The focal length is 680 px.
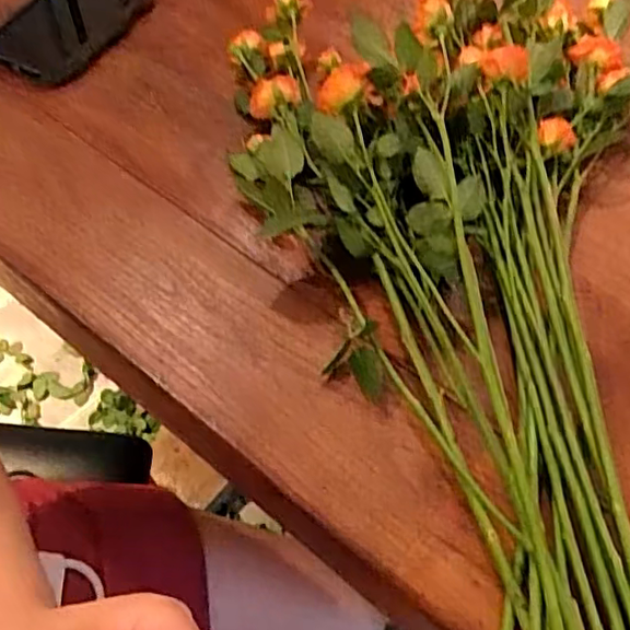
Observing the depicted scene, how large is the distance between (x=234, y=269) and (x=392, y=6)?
0.344 meters

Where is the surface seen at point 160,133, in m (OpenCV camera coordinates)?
(-0.119, -0.139, 0.532)

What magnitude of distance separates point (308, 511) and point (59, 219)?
0.265 m

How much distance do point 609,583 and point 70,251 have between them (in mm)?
377

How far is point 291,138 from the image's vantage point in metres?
0.487

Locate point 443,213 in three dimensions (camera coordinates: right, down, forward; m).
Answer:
(0.078, -0.061, 0.420)

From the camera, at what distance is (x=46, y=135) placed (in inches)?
20.74

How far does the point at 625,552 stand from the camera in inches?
13.59

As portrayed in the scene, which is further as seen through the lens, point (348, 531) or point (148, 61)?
point (148, 61)

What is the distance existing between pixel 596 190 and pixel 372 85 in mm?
191

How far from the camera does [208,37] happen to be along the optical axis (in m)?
0.584

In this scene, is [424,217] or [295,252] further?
[295,252]

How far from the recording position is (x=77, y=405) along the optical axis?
119.1 centimetres

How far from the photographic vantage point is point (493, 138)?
1.503 feet

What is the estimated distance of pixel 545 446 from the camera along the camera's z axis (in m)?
0.378

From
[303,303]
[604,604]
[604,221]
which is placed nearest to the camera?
[604,604]

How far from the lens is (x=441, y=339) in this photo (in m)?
0.413

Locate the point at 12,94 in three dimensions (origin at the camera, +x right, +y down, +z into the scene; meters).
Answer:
(-0.238, -0.173, 0.547)

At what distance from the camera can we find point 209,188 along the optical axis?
0.499m

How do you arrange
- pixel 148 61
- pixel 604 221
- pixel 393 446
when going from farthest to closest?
pixel 148 61 > pixel 604 221 > pixel 393 446

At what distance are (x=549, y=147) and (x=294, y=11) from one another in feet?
0.743

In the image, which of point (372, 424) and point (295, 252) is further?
point (295, 252)

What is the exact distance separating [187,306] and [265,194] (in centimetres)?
9.8
